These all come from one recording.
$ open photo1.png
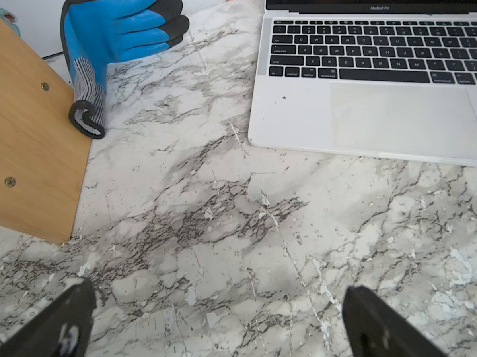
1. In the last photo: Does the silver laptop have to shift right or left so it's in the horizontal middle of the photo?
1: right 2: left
2
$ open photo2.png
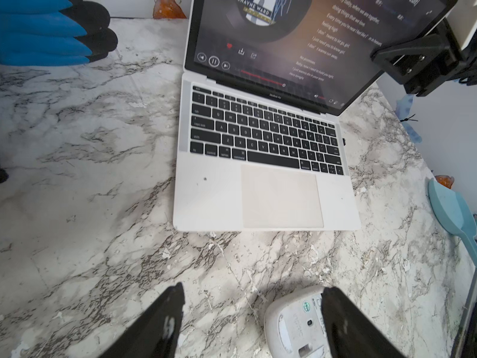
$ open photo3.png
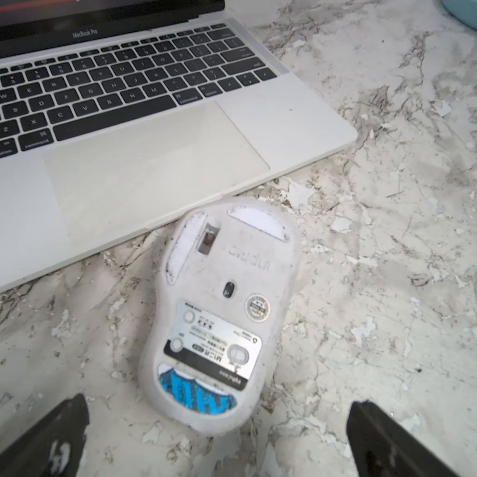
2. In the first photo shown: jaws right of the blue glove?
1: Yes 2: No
1
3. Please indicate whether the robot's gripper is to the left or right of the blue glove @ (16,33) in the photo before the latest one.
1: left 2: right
2
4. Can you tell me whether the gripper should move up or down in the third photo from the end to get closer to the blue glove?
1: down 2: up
2
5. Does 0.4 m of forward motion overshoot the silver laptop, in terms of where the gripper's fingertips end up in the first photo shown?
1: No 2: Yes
2
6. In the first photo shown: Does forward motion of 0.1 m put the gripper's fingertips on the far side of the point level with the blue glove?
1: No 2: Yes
1
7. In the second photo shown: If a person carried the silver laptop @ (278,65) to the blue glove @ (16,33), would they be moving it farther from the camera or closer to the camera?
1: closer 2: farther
1
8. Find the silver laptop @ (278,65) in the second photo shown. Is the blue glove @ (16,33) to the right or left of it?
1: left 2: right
1
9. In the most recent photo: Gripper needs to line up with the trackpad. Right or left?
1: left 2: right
1
